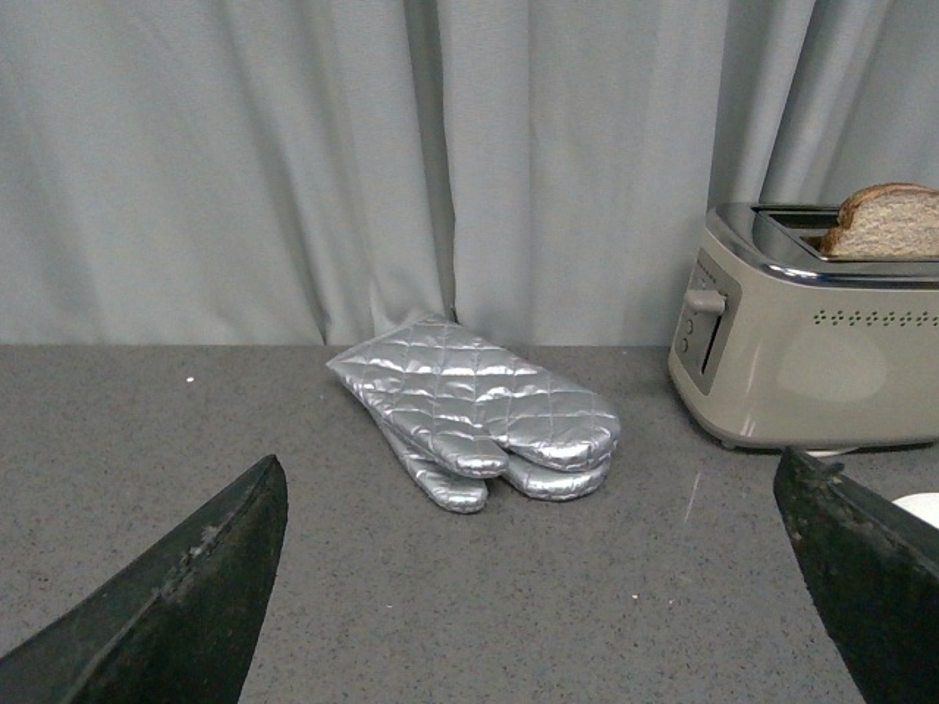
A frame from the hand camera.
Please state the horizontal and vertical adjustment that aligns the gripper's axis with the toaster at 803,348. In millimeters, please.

right by 257; down by 157

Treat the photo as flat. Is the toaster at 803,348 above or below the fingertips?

above

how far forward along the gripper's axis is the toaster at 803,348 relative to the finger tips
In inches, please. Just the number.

12.9

